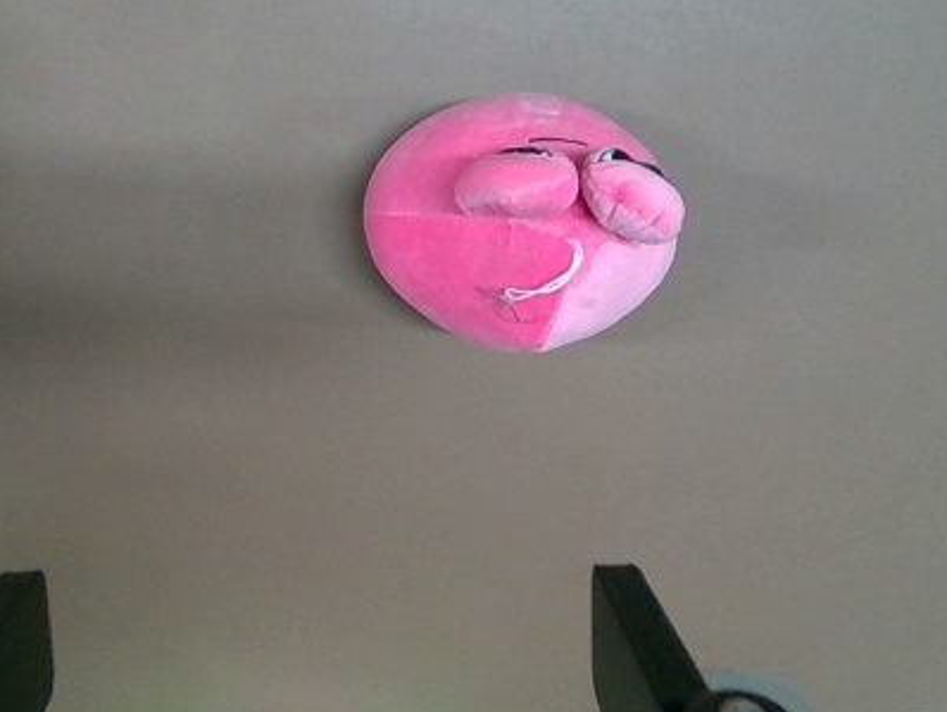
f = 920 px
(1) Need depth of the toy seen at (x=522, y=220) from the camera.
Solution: ~47.7 centimetres
